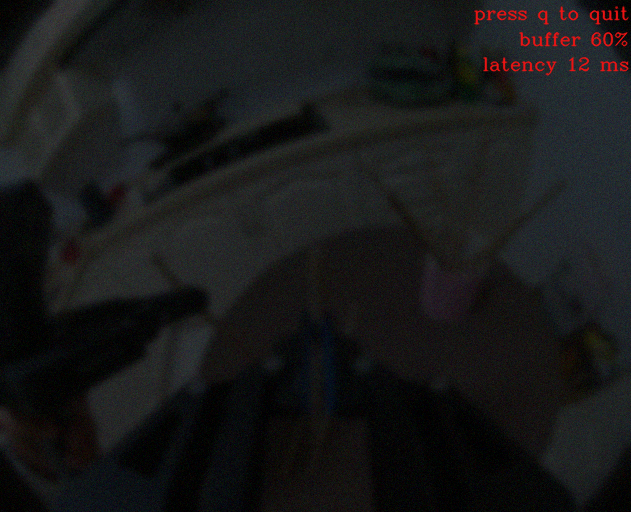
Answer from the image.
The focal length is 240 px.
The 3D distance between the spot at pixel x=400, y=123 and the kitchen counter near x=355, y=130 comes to 13.6 centimeters.
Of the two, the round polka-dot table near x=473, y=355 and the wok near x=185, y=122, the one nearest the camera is the round polka-dot table.
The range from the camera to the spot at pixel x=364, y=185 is 74.4 centimeters.
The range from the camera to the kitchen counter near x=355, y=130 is 62.0 centimeters.
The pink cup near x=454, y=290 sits 23.7 centimeters from the camera.
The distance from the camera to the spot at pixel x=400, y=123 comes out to 59.8 centimeters.
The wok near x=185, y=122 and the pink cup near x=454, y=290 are 92.9 centimeters apart.
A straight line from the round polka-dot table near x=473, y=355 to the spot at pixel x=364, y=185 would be 61.3 centimeters long.
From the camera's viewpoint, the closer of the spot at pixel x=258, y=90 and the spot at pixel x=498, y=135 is the spot at pixel x=498, y=135.
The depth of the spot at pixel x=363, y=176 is 72.0 centimeters.
